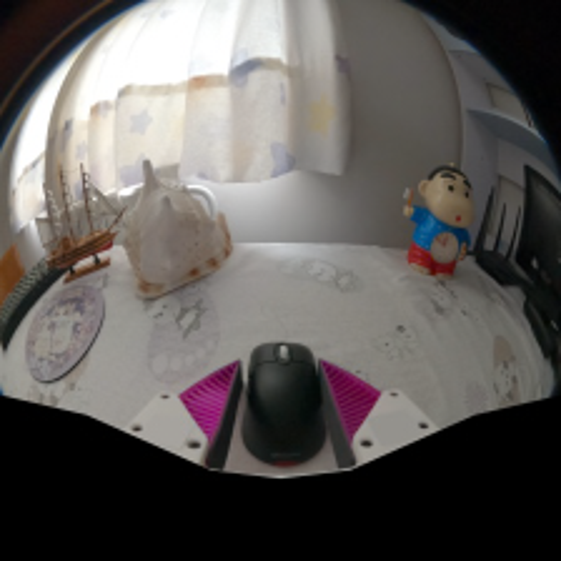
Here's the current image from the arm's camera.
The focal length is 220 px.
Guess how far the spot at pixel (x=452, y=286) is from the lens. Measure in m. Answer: 0.334 m
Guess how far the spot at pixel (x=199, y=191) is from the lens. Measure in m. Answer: 0.551 m
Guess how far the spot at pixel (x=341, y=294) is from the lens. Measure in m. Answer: 0.310 m
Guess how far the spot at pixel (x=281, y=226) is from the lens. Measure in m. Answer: 0.649 m
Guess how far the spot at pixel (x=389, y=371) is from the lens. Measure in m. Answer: 0.201 m
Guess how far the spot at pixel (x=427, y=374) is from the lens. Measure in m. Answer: 0.191 m
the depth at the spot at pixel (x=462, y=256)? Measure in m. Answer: 0.320 m
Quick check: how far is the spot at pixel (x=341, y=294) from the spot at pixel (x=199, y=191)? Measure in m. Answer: 0.480 m
